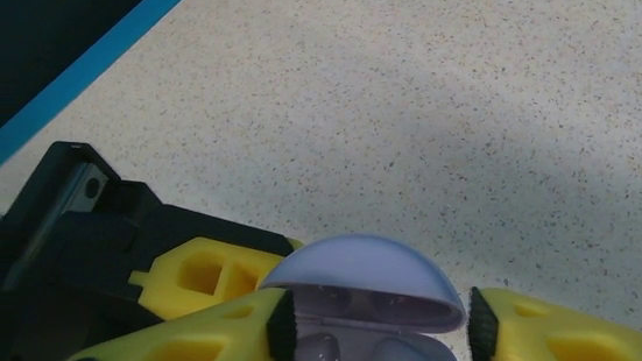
Out of reach or not: with a 2 centimeters straight-line reach from the fingertips, is the lilac lid out of reach? Return JSON.

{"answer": false}

How do I get the lilac lid at pixel (351, 280) to the location of the round lilac case at pixel (368, 294)? Answer in camera directions: left/right, up/down, forward/back. In centimetres, please. Positive means right and up and forward. Return JSON.

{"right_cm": 0.4, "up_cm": -0.5, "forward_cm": 0.5}

